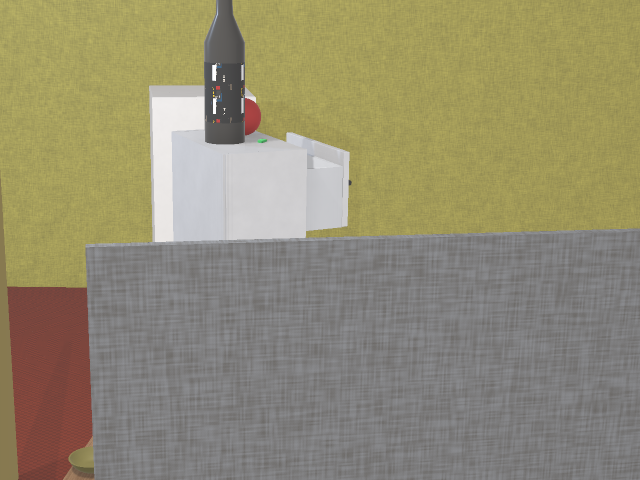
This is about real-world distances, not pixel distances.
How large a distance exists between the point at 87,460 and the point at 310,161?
0.749 meters

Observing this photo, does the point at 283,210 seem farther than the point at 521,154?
No

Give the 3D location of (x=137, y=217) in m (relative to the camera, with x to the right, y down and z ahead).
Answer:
(-0.994, -0.123, 5.667)

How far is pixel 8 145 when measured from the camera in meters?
5.548

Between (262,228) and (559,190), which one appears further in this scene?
(559,190)

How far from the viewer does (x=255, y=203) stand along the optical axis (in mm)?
1886

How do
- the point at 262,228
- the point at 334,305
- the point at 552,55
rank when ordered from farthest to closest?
the point at 552,55 → the point at 262,228 → the point at 334,305

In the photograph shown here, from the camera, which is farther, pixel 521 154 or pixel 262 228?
pixel 521 154

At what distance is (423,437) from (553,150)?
4091 mm

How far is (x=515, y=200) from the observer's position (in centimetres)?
570.2

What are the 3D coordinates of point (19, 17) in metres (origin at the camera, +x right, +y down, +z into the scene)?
(-1.554, -1.151, 5.381)

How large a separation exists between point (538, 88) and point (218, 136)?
12.812 feet

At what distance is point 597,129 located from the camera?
5615mm

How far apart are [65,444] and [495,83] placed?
297.3cm

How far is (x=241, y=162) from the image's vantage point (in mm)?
1855

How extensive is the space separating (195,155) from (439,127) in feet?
12.306

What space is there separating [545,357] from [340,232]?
3953mm

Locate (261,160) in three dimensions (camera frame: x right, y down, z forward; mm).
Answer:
(-105, -143, 1872)

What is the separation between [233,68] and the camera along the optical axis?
1911mm

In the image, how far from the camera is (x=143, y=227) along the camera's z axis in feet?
18.643

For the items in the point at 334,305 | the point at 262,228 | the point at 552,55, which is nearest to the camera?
the point at 334,305

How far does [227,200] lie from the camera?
1860 mm

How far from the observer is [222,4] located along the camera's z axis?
1899 mm
